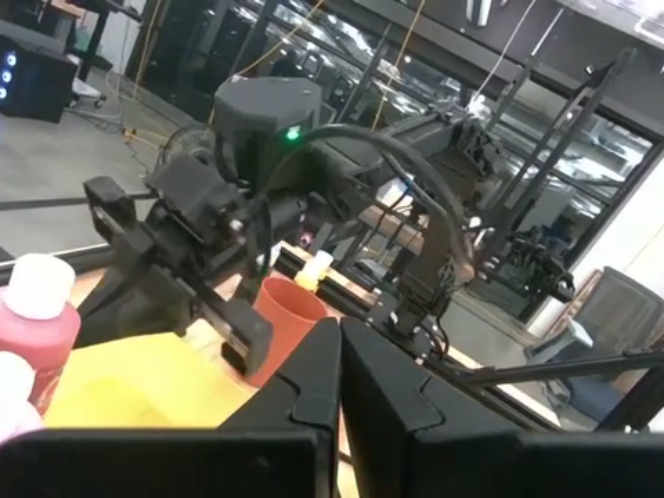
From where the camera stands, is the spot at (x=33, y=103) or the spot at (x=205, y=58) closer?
Of the spot at (x=205, y=58) and the spot at (x=33, y=103), the one nearer the lens is the spot at (x=33, y=103).
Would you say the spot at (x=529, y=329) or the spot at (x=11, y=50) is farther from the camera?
Given the spot at (x=529, y=329) and the spot at (x=11, y=50), the farther one from the lens is the spot at (x=529, y=329).
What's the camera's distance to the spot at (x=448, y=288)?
The distance between the lens and the spot at (x=448, y=288) is 2.5ft.
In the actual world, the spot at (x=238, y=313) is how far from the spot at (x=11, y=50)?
The actual distance between the spot at (x=238, y=313) and the spot at (x=11, y=50) is close to 12.3ft.
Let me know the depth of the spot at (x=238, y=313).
The scene depth at the spot at (x=238, y=313) is 0.9ft.
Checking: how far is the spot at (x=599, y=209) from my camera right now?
Looking through the camera, the spot at (x=599, y=209) is about 14.0ft away.
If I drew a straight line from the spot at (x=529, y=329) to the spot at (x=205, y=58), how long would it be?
In the real scene, the spot at (x=529, y=329) and the spot at (x=205, y=58) are separated by 13.5ft, point to point.
